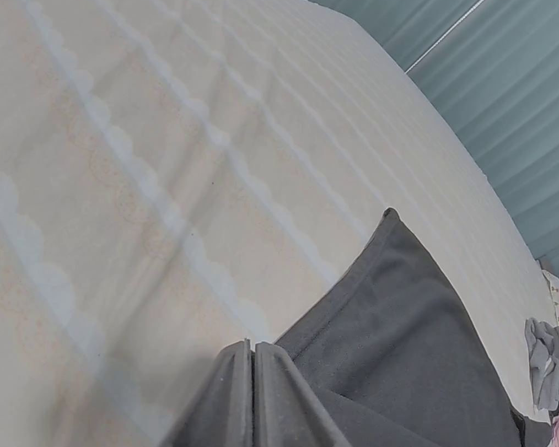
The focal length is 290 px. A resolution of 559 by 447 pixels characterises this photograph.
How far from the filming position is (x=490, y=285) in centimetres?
45.8

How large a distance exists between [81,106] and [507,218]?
1331 mm

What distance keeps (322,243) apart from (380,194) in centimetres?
14.3

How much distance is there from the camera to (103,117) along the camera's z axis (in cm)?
15.9

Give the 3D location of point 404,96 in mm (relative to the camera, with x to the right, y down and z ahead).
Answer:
(372, -363, 756)

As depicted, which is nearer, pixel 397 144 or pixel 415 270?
pixel 415 270

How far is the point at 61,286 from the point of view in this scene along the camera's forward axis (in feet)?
0.36

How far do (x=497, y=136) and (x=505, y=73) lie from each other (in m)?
0.32

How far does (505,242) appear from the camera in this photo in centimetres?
73.3

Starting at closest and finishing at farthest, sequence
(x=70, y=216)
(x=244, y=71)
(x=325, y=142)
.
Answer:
1. (x=70, y=216)
2. (x=244, y=71)
3. (x=325, y=142)

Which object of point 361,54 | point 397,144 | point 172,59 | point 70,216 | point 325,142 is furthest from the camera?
point 361,54

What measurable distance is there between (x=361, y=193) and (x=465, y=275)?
0.24 meters

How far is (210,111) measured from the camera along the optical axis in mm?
222

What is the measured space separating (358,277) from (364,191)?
11.6cm

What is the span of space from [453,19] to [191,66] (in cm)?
152.9

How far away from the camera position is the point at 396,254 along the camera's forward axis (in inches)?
11.10

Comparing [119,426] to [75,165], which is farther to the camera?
[75,165]

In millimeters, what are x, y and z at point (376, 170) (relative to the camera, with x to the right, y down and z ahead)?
(126, -67, 360)

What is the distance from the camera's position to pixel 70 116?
0.471ft

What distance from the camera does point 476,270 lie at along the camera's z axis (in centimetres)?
43.7

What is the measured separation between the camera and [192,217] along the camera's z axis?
0.17 m

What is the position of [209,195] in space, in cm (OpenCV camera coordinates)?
(-4.6, -1.9, 18.5)

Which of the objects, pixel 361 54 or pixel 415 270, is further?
pixel 361 54
